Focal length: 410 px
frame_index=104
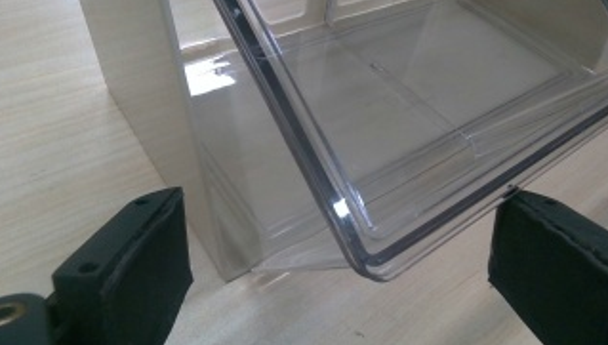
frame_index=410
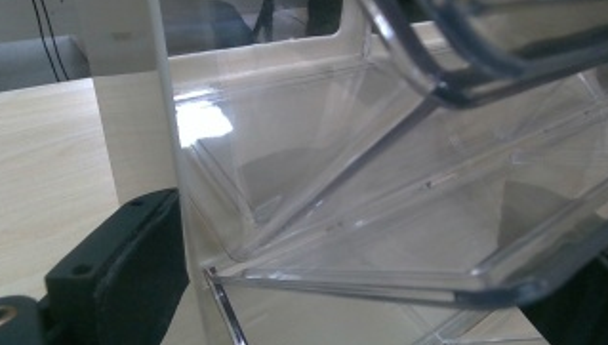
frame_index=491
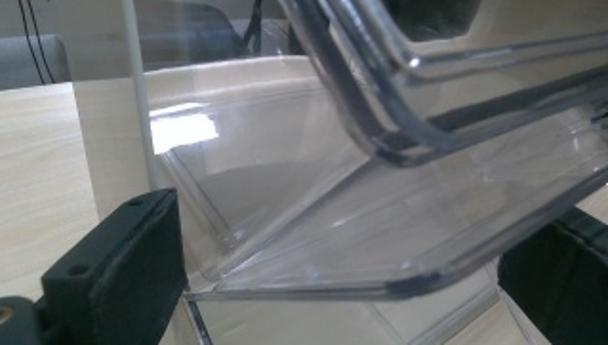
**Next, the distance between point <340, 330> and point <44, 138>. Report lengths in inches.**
10.9 inches

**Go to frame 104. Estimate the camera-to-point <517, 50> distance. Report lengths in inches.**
10.7 inches

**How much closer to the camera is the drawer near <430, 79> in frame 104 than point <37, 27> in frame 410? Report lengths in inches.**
44.0 inches

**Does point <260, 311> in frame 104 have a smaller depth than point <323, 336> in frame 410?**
yep

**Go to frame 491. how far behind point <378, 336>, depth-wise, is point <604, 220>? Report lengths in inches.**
6.0 inches

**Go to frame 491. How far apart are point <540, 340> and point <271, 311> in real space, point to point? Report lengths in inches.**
7.0 inches

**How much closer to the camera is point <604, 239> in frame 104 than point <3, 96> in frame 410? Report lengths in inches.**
11.4 inches

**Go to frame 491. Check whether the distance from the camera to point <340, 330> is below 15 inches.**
yep

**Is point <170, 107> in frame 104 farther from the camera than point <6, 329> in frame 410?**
yep

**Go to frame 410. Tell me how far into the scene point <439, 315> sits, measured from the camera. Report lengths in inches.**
10.0 inches

